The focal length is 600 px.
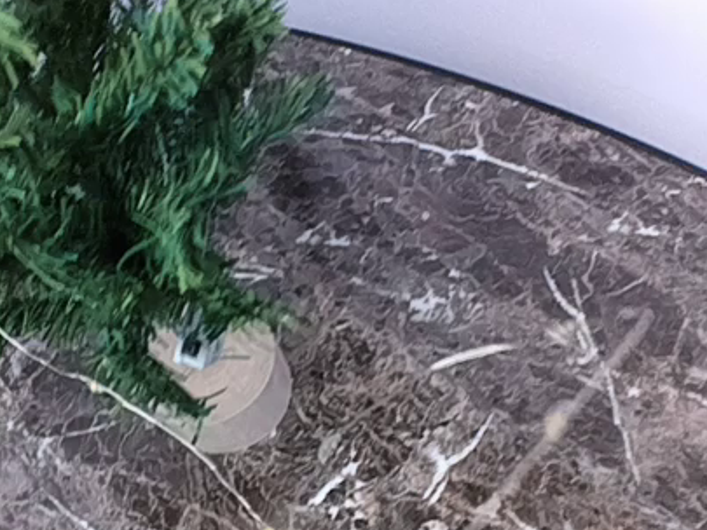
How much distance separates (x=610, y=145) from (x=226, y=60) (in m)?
0.41

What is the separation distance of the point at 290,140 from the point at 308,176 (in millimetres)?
56

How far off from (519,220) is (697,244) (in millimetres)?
150

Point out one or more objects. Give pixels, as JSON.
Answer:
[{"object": "thin pale strand", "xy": [93, 386]}]

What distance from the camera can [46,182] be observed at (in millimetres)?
166

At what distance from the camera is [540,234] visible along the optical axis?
453 mm

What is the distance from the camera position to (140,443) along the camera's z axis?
38.9 cm

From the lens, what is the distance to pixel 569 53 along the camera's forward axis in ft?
1.67

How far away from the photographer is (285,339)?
426mm

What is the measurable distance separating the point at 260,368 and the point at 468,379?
0.14 meters

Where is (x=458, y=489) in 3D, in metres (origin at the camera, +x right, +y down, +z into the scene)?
(0.067, 0.136, 0.347)

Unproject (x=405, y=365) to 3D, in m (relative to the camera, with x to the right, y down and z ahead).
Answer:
(0.036, 0.068, 0.402)

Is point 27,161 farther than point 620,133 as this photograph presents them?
No

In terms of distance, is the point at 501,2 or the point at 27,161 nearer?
the point at 27,161

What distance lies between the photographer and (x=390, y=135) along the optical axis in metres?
0.54

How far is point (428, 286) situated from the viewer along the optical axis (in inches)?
17.26

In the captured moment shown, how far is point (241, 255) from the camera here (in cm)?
47.9
